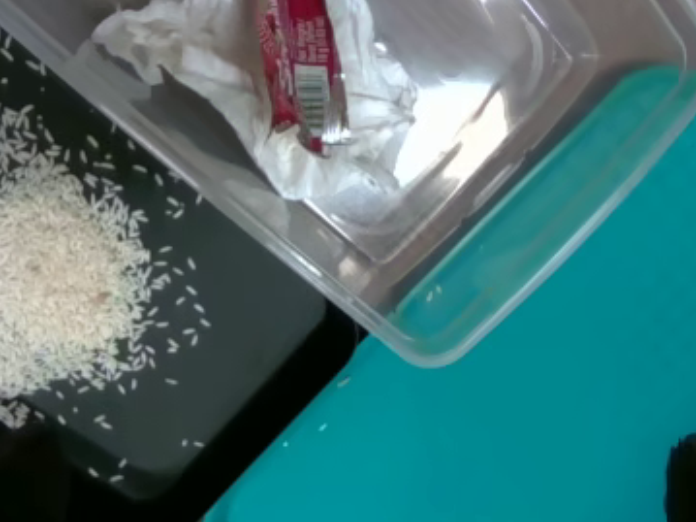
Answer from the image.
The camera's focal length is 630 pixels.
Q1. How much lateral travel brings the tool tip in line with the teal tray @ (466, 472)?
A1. The lateral offset of the teal tray @ (466, 472) from the gripper fingertips is 62 mm to the right.

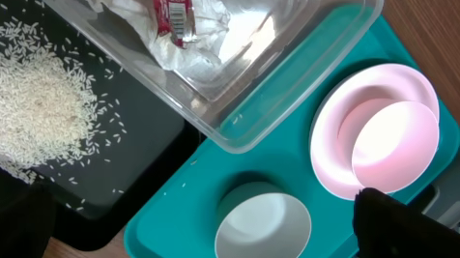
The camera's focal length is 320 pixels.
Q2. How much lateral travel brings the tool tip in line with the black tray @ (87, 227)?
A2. The lateral offset of the black tray @ (87, 227) from the gripper fingertips is 137 mm to the left.

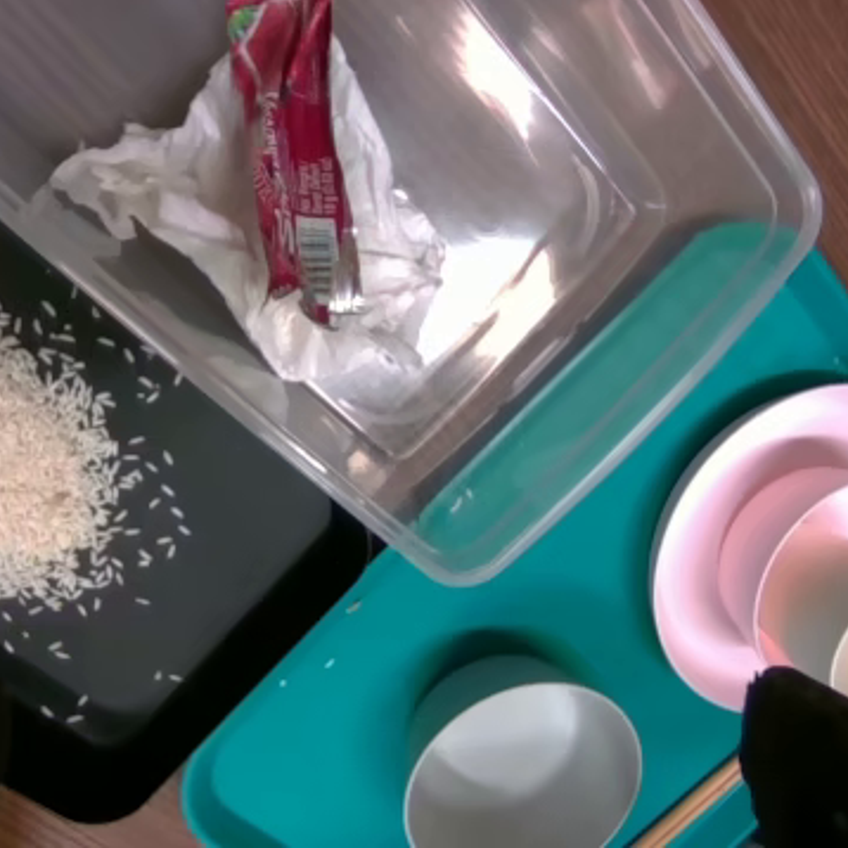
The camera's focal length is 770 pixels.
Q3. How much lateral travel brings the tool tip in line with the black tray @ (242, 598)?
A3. The lateral offset of the black tray @ (242, 598) from the gripper fingertips is 64 mm to the left.

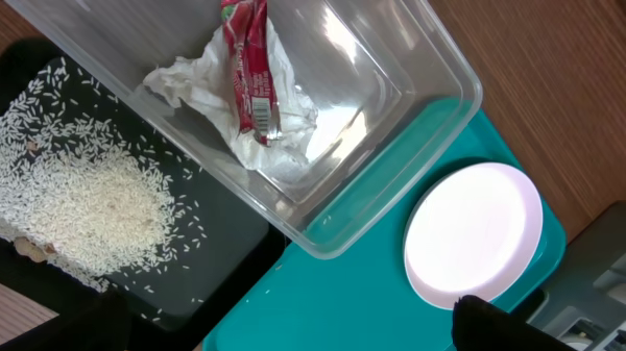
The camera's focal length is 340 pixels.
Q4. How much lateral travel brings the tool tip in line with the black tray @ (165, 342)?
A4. The lateral offset of the black tray @ (165, 342) from the gripper fingertips is 136 mm to the left.

